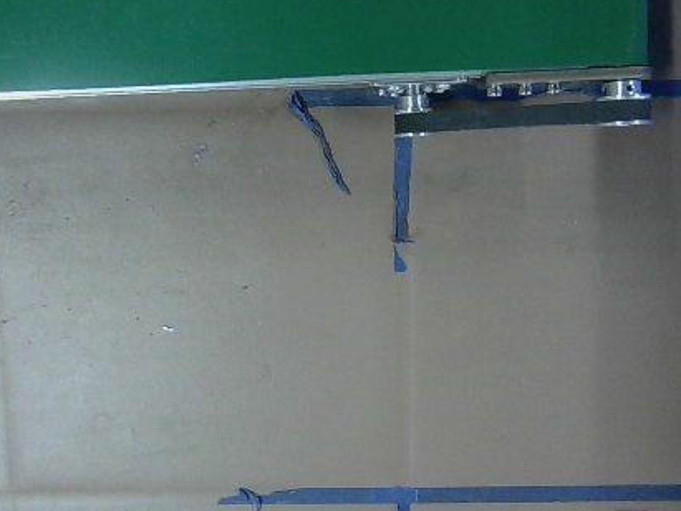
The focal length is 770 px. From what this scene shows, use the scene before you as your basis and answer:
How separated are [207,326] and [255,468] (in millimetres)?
93

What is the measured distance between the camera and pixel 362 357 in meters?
0.46

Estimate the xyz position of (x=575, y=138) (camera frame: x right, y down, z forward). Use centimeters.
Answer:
(13.5, -6.7, 44.8)

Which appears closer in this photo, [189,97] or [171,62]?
[171,62]

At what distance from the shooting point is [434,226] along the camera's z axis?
454 millimetres

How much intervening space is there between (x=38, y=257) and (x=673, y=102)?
38.1 centimetres

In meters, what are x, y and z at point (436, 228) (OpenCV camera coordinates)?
(0.056, -0.016, 0.454)

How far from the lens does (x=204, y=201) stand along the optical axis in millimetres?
452

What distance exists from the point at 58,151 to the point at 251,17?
154 mm

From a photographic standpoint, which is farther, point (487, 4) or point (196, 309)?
point (196, 309)

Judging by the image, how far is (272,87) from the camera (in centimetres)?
37.6

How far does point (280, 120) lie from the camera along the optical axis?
17.58 inches

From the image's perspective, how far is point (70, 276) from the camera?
0.46m

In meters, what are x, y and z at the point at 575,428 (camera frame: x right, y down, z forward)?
(0.141, 0.104, 0.468)

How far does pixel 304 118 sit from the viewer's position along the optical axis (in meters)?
0.45

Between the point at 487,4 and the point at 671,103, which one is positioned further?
the point at 671,103

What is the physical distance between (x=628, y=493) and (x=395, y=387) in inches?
6.14

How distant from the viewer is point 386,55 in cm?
37.2

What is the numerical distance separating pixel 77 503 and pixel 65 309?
0.400ft

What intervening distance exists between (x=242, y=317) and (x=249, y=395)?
4.8cm

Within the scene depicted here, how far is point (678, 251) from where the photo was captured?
1.496ft
